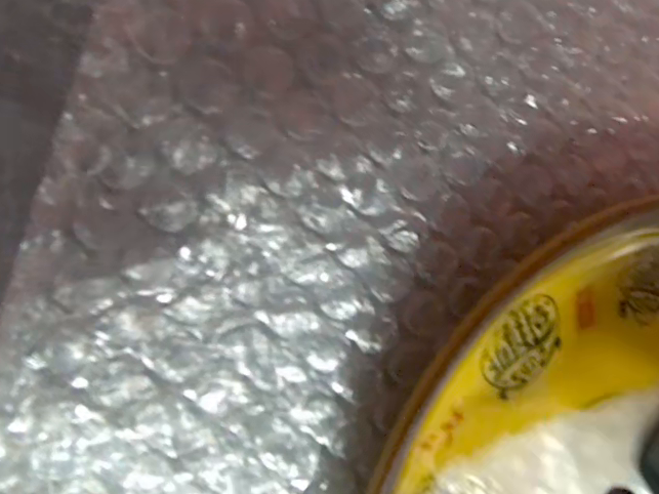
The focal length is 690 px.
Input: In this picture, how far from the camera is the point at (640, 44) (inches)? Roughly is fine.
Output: 6 inches
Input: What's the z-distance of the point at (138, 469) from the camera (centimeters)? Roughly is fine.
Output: 14 centimeters
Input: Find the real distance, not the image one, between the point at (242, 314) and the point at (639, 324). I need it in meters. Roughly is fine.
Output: 0.10 meters
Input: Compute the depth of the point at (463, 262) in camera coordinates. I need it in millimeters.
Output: 155 millimeters
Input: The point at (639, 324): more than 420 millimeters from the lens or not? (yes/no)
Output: no
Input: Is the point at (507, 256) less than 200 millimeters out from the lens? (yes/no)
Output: yes
